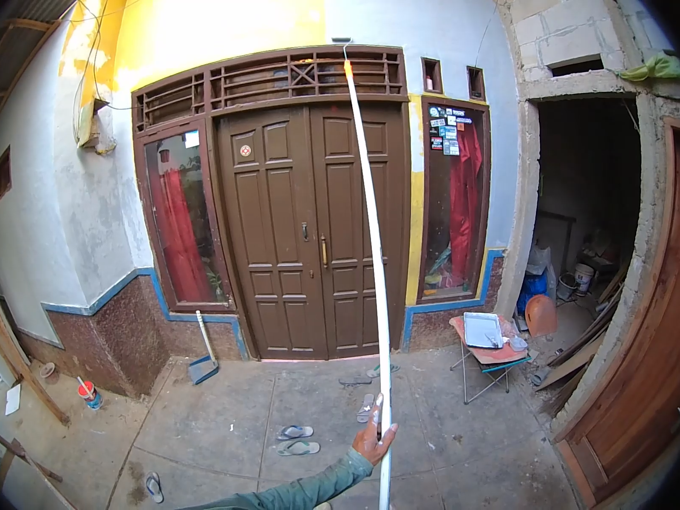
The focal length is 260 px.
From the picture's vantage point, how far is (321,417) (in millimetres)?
1471

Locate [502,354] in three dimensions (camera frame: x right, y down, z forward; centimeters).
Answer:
(100.2, 60.5, 130.2)

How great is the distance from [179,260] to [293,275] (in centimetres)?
97.9

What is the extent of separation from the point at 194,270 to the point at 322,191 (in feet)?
3.827

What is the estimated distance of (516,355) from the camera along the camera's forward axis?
127.7 centimetres

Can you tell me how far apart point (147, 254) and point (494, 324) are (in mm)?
2585

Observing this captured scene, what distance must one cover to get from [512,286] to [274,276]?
181.8cm

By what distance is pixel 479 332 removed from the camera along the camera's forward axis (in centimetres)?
155.9

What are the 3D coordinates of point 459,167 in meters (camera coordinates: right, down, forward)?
(0.815, -0.588, 1.580)

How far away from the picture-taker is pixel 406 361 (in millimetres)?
1915

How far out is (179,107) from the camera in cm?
128.9

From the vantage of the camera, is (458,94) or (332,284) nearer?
(458,94)

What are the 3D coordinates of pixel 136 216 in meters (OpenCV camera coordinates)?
(-1.462, -0.288, 1.459)

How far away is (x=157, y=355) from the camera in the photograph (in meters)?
1.712

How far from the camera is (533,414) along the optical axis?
1166 mm

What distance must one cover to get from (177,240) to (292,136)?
47.35 inches

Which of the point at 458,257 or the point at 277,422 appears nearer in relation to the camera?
the point at 277,422

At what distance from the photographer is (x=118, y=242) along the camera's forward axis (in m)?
1.403

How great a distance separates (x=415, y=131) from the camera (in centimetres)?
141.5

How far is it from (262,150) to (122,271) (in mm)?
1348

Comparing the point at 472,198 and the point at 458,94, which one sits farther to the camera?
the point at 472,198
